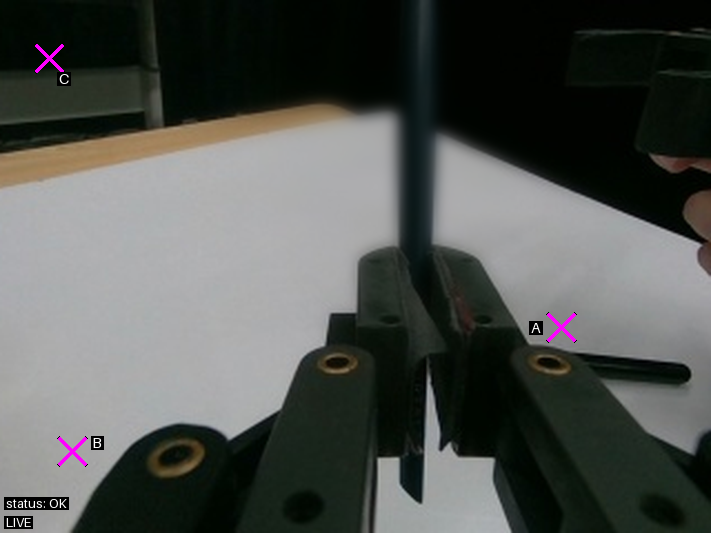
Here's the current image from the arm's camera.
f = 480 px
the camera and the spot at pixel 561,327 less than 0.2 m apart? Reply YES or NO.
NO
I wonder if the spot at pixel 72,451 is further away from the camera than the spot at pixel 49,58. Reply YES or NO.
NO
